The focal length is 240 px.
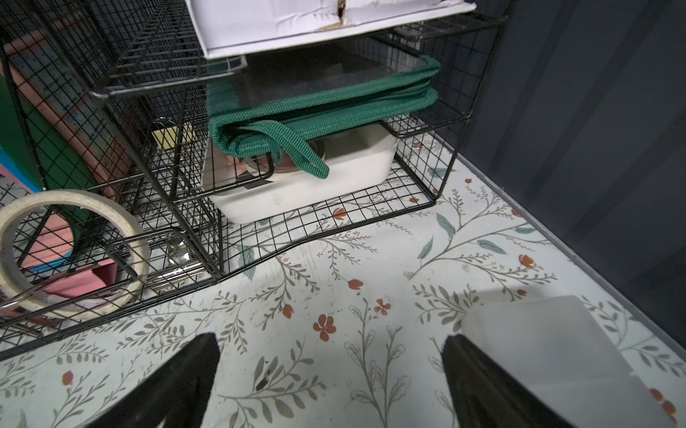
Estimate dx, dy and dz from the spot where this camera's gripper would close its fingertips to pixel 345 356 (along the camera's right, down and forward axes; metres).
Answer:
(0.008, 0.045, 0.072)

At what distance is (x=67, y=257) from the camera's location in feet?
0.710

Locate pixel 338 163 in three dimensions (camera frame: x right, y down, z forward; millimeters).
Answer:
(5, -37, 208)

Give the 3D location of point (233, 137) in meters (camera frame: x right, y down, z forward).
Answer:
(-0.064, -0.043, 0.155)

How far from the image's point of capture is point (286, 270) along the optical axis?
0.700 feet

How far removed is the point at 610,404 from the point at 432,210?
0.530 ft

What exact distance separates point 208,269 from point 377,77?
182 millimetres

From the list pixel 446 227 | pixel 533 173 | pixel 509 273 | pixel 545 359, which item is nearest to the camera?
pixel 545 359

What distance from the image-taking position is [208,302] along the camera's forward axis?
0.645 feet

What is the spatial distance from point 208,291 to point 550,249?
0.304m

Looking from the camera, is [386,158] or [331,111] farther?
[386,158]

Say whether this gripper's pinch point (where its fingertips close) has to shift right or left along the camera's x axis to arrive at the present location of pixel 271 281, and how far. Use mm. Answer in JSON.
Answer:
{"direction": "left", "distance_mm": 54}

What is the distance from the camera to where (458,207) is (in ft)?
0.832

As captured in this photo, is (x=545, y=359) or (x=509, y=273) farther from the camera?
(x=509, y=273)

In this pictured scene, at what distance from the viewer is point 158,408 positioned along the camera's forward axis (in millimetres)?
69

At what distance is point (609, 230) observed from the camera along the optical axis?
0.211 m

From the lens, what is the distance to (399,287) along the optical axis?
0.651 feet

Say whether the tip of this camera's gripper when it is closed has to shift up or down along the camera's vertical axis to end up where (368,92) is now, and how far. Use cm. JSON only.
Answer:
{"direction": "up", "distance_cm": 12.2}

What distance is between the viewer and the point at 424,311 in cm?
18.5

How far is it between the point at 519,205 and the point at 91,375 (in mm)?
410

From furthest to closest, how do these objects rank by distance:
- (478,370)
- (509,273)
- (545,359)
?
(509,273) → (545,359) → (478,370)

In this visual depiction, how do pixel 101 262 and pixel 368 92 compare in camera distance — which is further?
pixel 101 262

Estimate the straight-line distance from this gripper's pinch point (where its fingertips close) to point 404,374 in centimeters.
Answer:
9.4

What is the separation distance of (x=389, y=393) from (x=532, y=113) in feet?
0.929

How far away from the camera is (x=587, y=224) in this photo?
0.736ft

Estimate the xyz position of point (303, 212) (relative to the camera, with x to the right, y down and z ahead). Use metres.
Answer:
(-0.030, 0.003, 0.252)

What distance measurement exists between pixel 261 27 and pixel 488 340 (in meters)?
0.224
